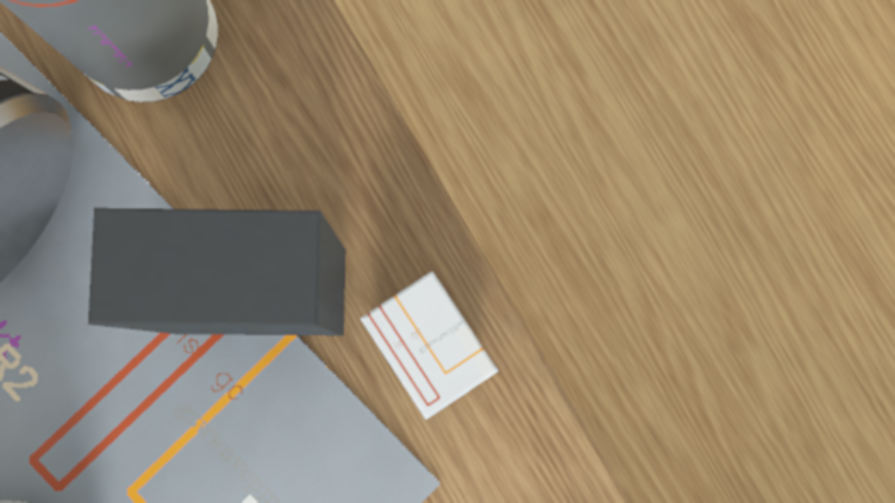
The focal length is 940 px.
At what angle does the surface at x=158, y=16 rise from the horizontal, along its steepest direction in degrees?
90 deg.
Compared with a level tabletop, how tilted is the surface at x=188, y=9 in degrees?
90 deg.
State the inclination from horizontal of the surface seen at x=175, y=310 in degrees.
0 deg.
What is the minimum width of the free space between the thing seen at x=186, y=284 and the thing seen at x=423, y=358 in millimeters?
11 mm.
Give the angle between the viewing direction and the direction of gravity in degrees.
7 deg.
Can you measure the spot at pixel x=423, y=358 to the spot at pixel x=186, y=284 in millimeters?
68 mm.
